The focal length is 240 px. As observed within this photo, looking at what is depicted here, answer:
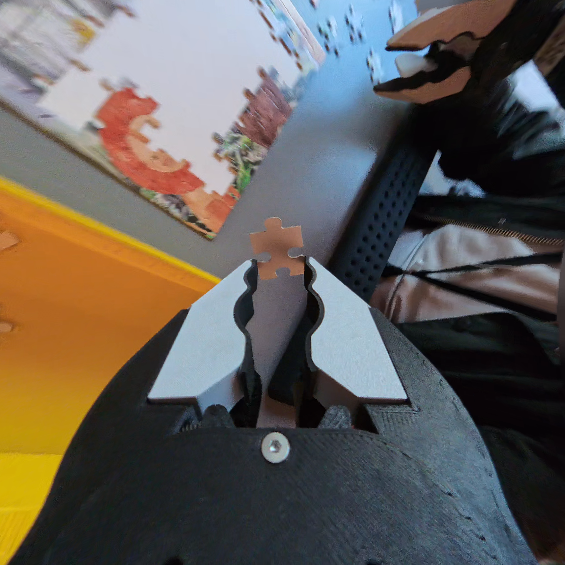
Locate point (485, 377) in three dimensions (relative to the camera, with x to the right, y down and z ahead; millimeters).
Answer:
(257, 120, 300)

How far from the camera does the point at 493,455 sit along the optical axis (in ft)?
0.880

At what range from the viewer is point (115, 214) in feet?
0.732

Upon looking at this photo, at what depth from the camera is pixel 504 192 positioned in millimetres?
415

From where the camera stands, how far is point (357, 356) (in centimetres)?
7.4

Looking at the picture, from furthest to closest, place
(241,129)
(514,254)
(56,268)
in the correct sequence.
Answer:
(514,254) → (241,129) → (56,268)

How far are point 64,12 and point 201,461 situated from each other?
13.26 inches

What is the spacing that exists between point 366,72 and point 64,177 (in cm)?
42.3

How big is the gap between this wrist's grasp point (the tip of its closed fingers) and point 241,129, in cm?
21.0

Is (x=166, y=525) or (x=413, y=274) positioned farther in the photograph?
(x=413, y=274)

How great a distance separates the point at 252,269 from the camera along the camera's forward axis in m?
0.122

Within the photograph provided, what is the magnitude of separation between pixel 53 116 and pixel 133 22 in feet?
0.379

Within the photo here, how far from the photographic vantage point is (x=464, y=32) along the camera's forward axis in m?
0.195

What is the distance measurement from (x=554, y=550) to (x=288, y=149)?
54.0cm

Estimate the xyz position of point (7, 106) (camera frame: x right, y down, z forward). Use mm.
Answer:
(-212, -136, 183)

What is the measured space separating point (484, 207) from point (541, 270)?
0.131 metres

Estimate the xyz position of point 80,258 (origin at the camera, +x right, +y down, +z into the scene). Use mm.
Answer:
(-178, -21, 209)

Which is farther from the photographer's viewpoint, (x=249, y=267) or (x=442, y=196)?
(x=442, y=196)

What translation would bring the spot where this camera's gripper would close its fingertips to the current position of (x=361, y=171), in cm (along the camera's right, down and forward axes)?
(12.6, -16.2, 22.4)

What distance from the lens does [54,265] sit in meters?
0.201

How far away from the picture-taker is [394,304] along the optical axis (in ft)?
1.448

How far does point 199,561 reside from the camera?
3.7cm

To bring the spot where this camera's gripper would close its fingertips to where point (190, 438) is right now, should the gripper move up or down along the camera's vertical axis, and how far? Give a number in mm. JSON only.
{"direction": "down", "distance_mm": 48}

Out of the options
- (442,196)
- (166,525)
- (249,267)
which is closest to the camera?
(166,525)

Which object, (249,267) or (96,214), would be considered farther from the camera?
(96,214)

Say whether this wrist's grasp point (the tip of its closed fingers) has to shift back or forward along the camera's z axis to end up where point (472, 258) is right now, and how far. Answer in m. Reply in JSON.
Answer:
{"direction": "forward", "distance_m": 0.237}

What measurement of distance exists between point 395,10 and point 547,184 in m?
0.366
